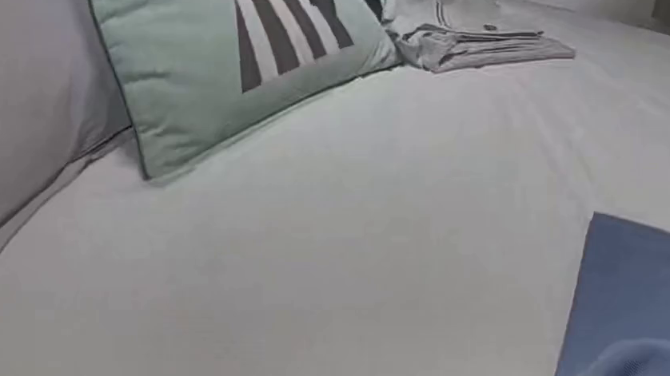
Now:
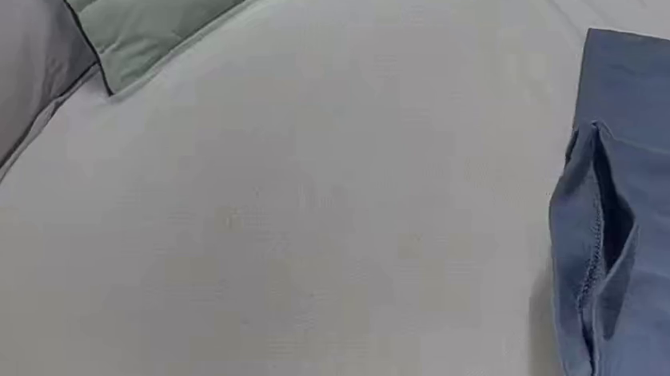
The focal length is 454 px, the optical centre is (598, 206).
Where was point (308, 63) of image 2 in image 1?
[342, 206]
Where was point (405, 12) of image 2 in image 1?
[431, 166]
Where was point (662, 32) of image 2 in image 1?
[654, 217]
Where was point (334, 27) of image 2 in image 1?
[366, 168]
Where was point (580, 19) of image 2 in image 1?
[584, 198]
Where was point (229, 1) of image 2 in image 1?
[267, 111]
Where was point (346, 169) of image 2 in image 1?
[380, 331]
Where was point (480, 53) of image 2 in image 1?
[496, 228]
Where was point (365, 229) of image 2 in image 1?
out of view
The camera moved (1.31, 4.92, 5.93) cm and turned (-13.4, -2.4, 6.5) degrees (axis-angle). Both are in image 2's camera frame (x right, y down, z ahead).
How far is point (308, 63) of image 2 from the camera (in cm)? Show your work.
Same point in image 1: (342, 206)
Lens distortion: too large to triangulate
Depth by eye: about 28.1 cm
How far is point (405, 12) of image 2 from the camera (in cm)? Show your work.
Same point in image 1: (431, 166)
Lens distortion: too large to triangulate
Depth by eye: about 34.6 cm
